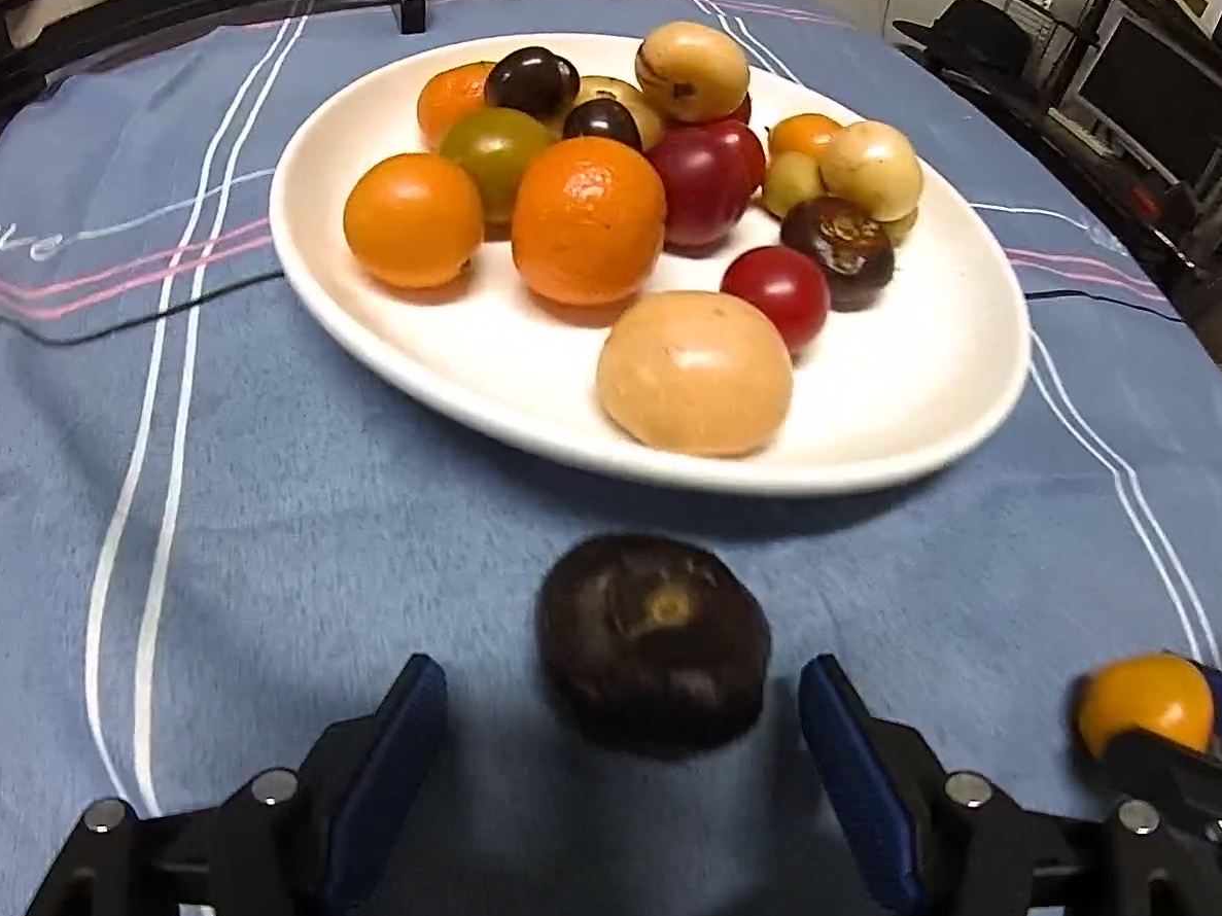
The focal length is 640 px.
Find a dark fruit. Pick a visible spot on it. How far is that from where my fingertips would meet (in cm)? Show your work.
Where the fingertips would meet: at (618, 662), depth ≈ 13.1 cm
Dark fruit: at (652, 641), depth ≈ 10.9 cm
Ahead = object depth − fingertip depth = 10.9 − 13.1 = -2.2 cm
Right of the fingertips ≈ 0.6 cm
Down from the fingertips ≈ -1.0 cm
Distance = √(ahead² + right² + down²) = √((-2.2)² + 0.6² + (-1.0)²) = 2.5 cm
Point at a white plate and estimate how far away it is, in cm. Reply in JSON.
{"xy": [904, 385], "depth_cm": 18.0}
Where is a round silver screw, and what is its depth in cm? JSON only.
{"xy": [967, 785], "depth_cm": 7.2}
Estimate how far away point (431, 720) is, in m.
0.106
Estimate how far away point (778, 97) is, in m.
0.250
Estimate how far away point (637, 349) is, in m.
0.134
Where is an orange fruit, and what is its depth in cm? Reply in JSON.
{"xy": [589, 218], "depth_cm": 14.3}
